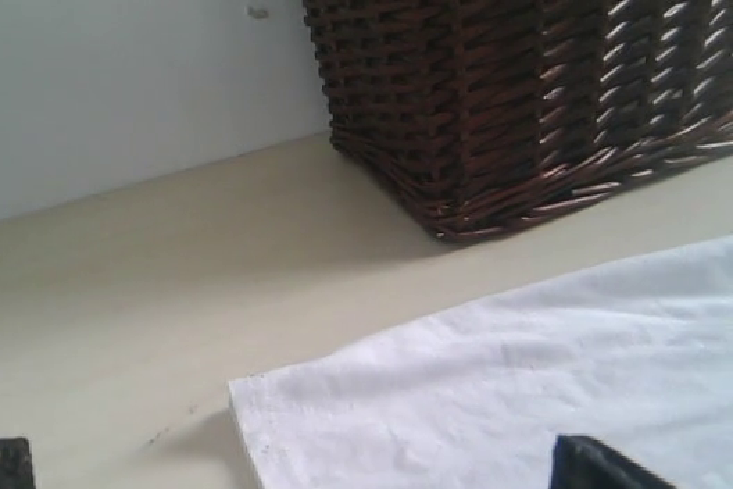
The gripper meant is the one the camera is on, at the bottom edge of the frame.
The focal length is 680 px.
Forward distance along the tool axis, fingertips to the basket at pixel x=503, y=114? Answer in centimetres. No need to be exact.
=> About 33 cm along the axis.
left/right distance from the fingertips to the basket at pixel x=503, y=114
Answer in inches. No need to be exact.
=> Around 5 in to the right.
